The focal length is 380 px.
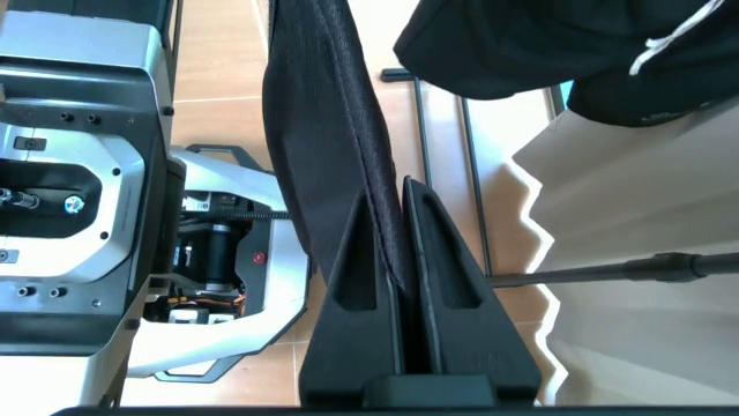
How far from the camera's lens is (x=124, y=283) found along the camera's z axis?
0.346 metres

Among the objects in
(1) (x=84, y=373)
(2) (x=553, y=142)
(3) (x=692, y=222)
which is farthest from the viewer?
(2) (x=553, y=142)

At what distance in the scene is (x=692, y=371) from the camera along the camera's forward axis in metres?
0.672

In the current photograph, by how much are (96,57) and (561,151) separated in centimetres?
105.7

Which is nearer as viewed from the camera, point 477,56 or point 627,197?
point 477,56

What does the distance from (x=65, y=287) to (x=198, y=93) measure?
3.467 ft

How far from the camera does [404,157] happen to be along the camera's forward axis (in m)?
1.239

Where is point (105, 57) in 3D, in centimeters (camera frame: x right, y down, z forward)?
(-24.9, -14.3, 34.6)

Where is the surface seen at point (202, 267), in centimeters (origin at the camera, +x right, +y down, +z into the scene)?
(-41.7, 14.9, 93.1)

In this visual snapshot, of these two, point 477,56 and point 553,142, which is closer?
point 477,56

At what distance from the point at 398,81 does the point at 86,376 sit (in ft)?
3.925

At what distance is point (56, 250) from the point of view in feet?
1.078

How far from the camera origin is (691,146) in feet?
2.178

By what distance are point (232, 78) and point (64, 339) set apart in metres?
1.110

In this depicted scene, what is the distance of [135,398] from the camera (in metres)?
1.055

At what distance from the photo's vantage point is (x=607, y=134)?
0.855 metres

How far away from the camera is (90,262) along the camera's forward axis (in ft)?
1.099

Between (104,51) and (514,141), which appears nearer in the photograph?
(104,51)

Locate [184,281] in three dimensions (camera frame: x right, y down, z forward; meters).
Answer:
(-0.445, 0.177, 0.892)

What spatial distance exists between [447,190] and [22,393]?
1091 millimetres

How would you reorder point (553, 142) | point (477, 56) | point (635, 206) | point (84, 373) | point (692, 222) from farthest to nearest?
1. point (553, 142)
2. point (635, 206)
3. point (692, 222)
4. point (477, 56)
5. point (84, 373)

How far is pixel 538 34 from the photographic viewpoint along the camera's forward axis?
0.496 metres

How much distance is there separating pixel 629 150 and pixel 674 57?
0.348 meters
